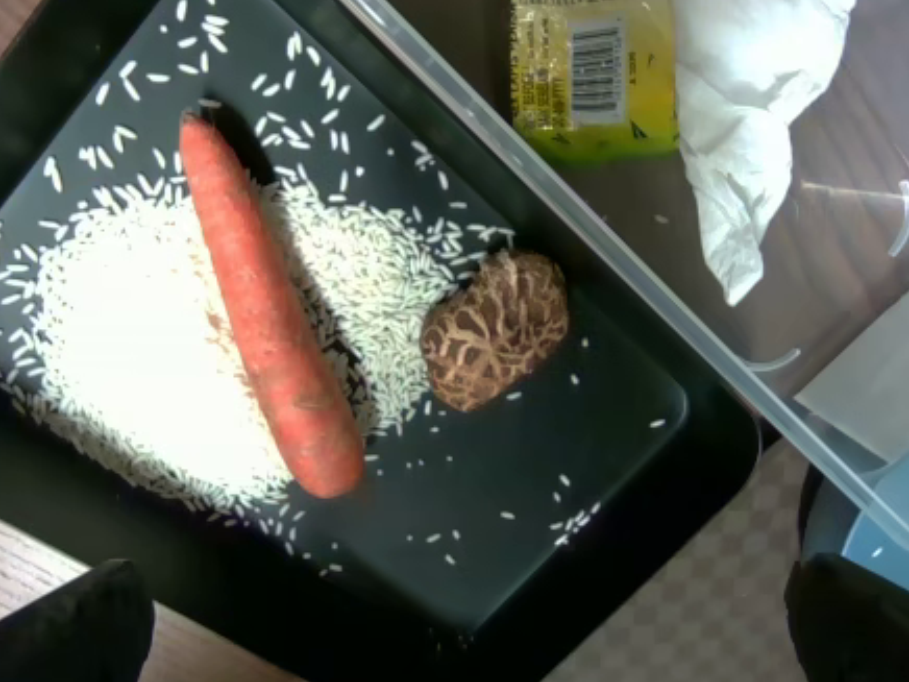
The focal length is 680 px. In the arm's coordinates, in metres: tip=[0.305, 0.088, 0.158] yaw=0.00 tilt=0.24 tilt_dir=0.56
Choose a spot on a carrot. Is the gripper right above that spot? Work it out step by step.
Carrot: at (292, 382)
Where the gripper would land: (377, 300)
Gap right in the image ≈ -0.031 m
Gap up in the image ≈ -0.021 m
Image right, in the arm's axes = (cos(yaw), sin(yaw)) = (cos(0.00), sin(0.00)) = (1.000, 0.000)
Image up, in the arm's axes = (-sin(yaw), cos(yaw)) = (0.000, 1.000)
Move = gap right × image right + gap up × image up = -0.031 × (1.000, 0.000) + (-0.021) × (0.000, 1.000) = (-0.031, -0.021) m
Target = tip + move = (0.305, 0.088) + (-0.031, -0.021) = (0.274, 0.067) m
Distance to move = √((-0.031)² + (-0.021)²) = 0.037 m
Lined up (within 0.02 m)? 0.037 ≥ 0.02, so no
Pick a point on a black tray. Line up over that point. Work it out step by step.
Black tray: at (428, 637)
Where the gripper would land: (377, 300)
Gap right in the image ≈ 0.017 m
Gap up in the image ≈ -0.159 m
Image right, in the arm's axes = (cos(yaw), sin(yaw)) = (cos(0.00), sin(0.00)) = (1.000, 0.000)
Image up, in the arm's axes = (-sin(yaw), cos(yaw)) = (0.000, 1.000)
Move = gap right × image right + gap up × image up = 0.017 × (1.000, 0.000) + (-0.159) × (0.000, 1.000) = (0.017, -0.159) m
Target = tip + move = (0.305, 0.088) + (0.017, -0.159) = (0.322, -0.071) m
Distance to move = √(0.017² + (-0.159)²) = 0.160 m
Lined up before moving (within 0.02 m)? 0.160 ≥ 0.02, so no
